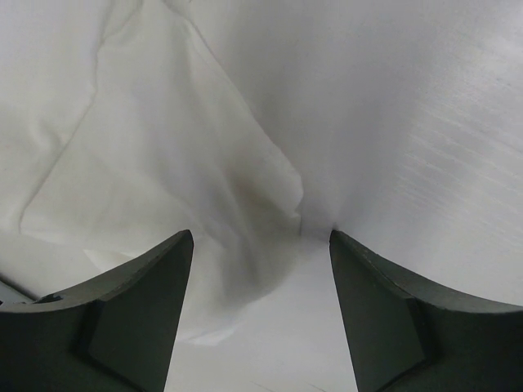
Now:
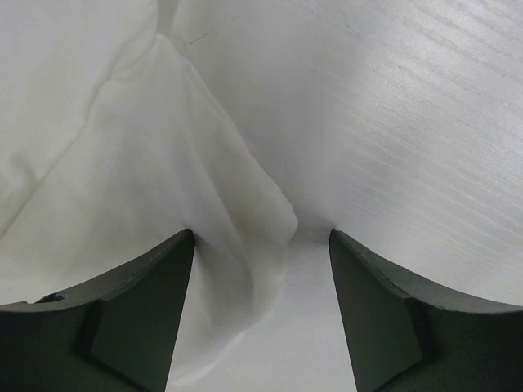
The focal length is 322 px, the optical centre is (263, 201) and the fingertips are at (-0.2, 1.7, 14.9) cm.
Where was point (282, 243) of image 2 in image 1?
[287, 212]
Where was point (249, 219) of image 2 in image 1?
[252, 188]
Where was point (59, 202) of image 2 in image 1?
[82, 164]
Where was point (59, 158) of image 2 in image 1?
[79, 124]
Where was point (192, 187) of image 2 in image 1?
[195, 155]
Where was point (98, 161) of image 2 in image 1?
[111, 127]
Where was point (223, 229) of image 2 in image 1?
[224, 200]
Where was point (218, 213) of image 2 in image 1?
[221, 182]
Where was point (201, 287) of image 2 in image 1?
[211, 254]
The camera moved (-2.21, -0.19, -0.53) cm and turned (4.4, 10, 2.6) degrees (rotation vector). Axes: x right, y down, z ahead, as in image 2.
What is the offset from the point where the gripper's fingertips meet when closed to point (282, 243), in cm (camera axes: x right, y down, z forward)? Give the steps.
Match in image 1: (287, 212)
Lens distortion: small
Corrected for the turn = (287, 212) rotated by (-4.4, -10, -2.6) degrees = (232, 237)
Shift in x = 232 - 282 = -50 px
Pixels from centre = 232 - 263 = -31 px
Depth = (focal length × move right - pixels from centre × move ahead) / shift = (322 × (-2.21) - (-31) × (-0.53)) / (-50) = (-711.62 - 16.43) / (-50) = -728.05 / (-50) = 14.6 cm
Right of the camera = (x - centre x) × depth / focal length = (282 - 263) × 14.6 / 322 = 0.9 cm
Down from the camera = (y - centre y) × depth / focal length = (243 - 201) × 14.6 / 322 = 1.9 cm
From the fingertips = (right, down, depth) - fingertips = (0.9, 1.9, 14.6) - (-0.2, 1.7, 14.9) = (1.1, 0.2, -0.3) cm
Between the fingers? yes
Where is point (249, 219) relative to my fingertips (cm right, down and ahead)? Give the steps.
Match in image 1: (252, 188)
Lens distortion: small
Corrected for the turn = (252, 188) rotated by (-4.4, -10, -2.6) degrees = (195, 215)
Shift in x = 195 - 249 = -54 px
Pixels from centre = 195 - 263 = -68 px
Depth = (focal length × move right - pixels from centre × move ahead) / shift = (322 × (-2.21) - (-68) × (-0.53)) / (-54) = (-711.62 - 36.04) / (-54) = -747.66 / (-54) = 13.8 cm
Right of the camera = (x - centre x) × depth / focal length = (249 - 263) × 13.8 / 322 = -0.6 cm
Down from the camera = (y - centre y) × depth / focal length = (219 - 201) × 13.8 / 322 = 0.8 cm
From the fingertips = (right, down, depth) - fingertips = (-0.6, 0.8, 13.8) - (-0.2, 1.7, 14.9) = (-0.4, -0.9, -1.1) cm
Between the fingers? maybe
